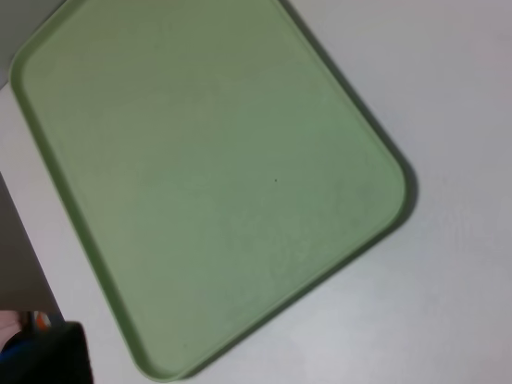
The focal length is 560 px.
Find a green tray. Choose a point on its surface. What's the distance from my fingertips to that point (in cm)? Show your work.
Where the fingertips would meet: at (317, 357), depth: about 12.4 cm
Green tray: at (220, 171), depth: about 46.6 cm
Ahead = object depth - fingertip depth = 46.6 - 12.4 = 34.2 cm
Right of the fingertips: about -7.1 cm
Down from the fingertips: about -7.1 cm
Straight-line distance = sqrt(ahead^2 + right^2 + down^2) = sqrt(34.2^2 + (-7.1)^2 + (-7.1)^2) = 35.6 cm
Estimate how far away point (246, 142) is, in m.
0.460
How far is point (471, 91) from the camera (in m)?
0.399
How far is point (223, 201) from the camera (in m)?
0.461
